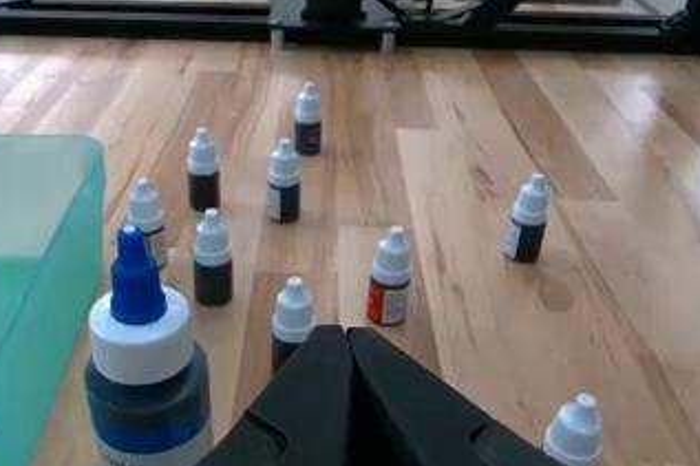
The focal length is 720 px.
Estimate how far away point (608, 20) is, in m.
0.736
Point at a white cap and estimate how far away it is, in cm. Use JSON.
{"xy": [577, 429], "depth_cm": 23.4}
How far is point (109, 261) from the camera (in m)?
0.382
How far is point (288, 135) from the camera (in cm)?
52.7
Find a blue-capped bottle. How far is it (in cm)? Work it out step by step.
Pixel: (144, 376)
Edges: (90, 366), (207, 361)
Apparent span = √((207 − 90)² + (366 − 361)²) = 117 px
Physical span ≈ 3.1 cm
Distance from the camera = focal length × physical span ÷ apparent span = 720 × 3.1 ÷ 117 = 19.1 cm
